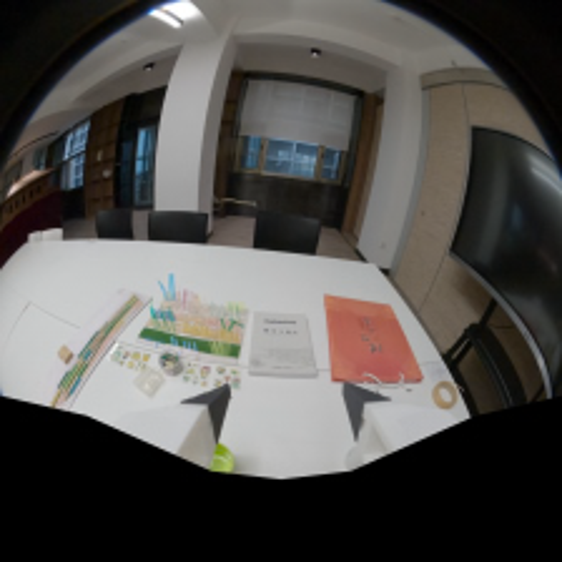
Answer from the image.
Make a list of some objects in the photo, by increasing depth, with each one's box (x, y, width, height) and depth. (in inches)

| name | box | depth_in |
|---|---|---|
| green round object | [211, 444, 22, 30] | 11.6 |
| tape roll | [158, 351, 25, 25] | 17.7 |
| tape roll | [432, 381, 27, 28] | 18.1 |
| sticker sheet | [108, 344, 133, 52] | 18.6 |
| white book | [248, 311, 71, 68] | 22.9 |
| colorful illustrated card | [138, 273, 110, 88] | 23.2 |
| orange paper bag | [324, 296, 100, 88] | 25.3 |
| black chair | [148, 211, 60, 32] | 54.6 |
| black chair | [95, 208, 38, 33] | 59.1 |
| black chair | [253, 211, 68, 45] | 65.5 |
| white window blind | [241, 80, 115, 71] | 133.7 |

